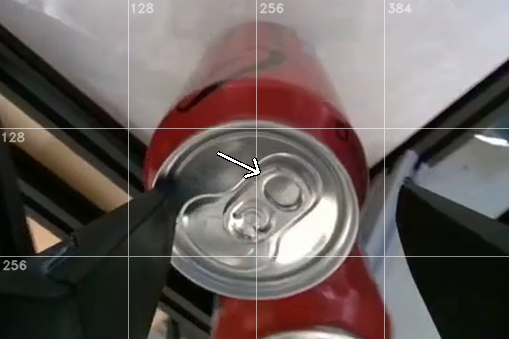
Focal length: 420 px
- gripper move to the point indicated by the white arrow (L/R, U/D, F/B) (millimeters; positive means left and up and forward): 4, 9, -1
